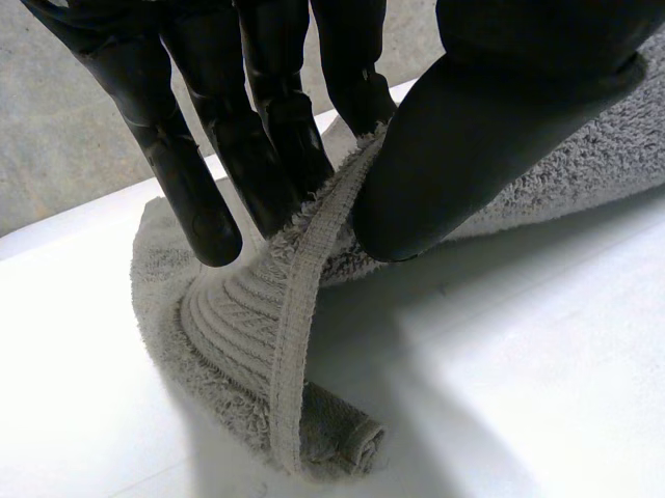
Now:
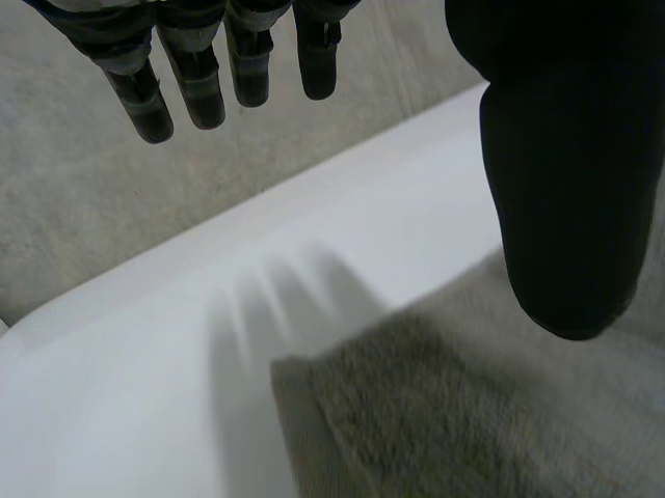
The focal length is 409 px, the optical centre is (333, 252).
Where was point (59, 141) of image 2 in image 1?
[34, 94]
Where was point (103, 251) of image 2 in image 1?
[68, 192]
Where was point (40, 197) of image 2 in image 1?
[15, 140]
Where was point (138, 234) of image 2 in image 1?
[99, 181]
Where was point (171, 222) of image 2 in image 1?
[129, 173]
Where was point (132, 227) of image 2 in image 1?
[94, 174]
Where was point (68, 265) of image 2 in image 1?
[36, 200]
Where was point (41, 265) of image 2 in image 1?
[13, 198]
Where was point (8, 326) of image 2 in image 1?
out of view
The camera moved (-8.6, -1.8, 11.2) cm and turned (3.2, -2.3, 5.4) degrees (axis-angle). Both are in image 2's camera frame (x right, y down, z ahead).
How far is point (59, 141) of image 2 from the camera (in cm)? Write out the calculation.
Same point in image 1: (34, 94)
Lens distortion: small
With the camera's turn undone = (34, 94) rotated by (-3.2, 2.3, -5.4) degrees = (52, 150)
Shift in y = 150 - 141 = 9 px, too small to triangulate
Estimated depth ≈ 45.4 cm
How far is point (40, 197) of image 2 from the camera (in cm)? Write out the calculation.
Same point in image 1: (15, 140)
Lens distortion: small
With the camera's turn undone = (15, 140) rotated by (-3.2, 2.3, -5.4) degrees = (36, 195)
Shift in x = 36 - 40 = -4 px, too small to triangulate
Estimated depth ≈ 46.6 cm
